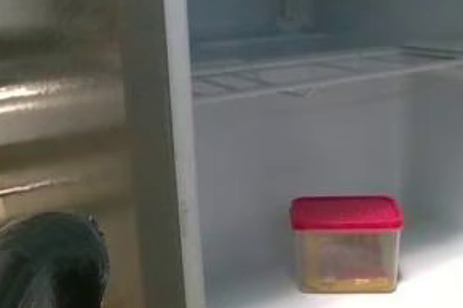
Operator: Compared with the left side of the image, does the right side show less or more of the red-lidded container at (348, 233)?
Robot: More
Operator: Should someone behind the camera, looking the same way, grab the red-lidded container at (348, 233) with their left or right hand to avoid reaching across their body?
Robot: Right
